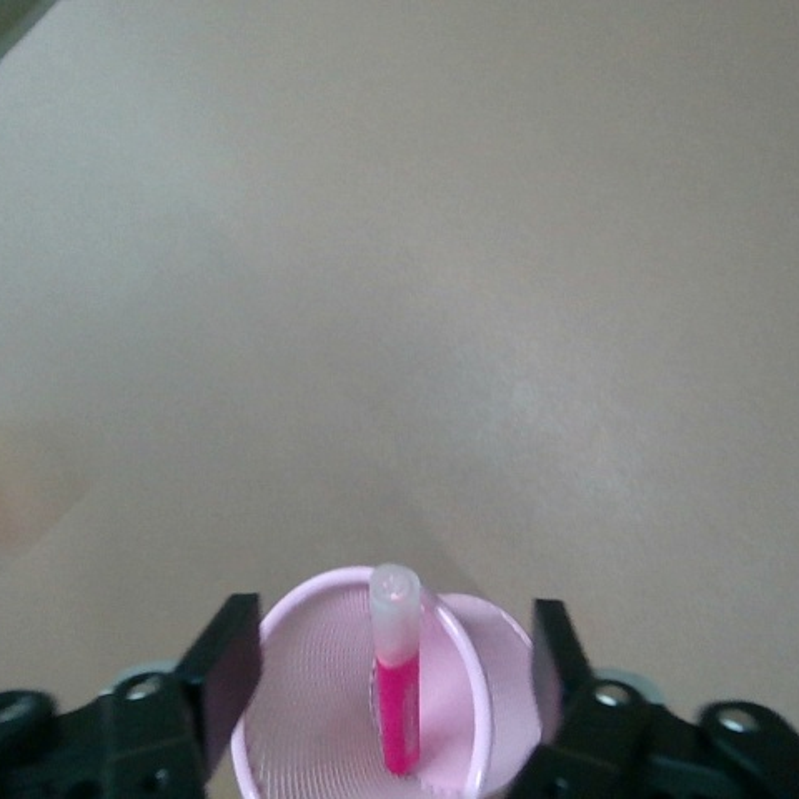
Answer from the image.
Along the approach direction, how far must the gripper still advance to reach the pink marker at pixel <395, 583> (m)?

about 0.026 m

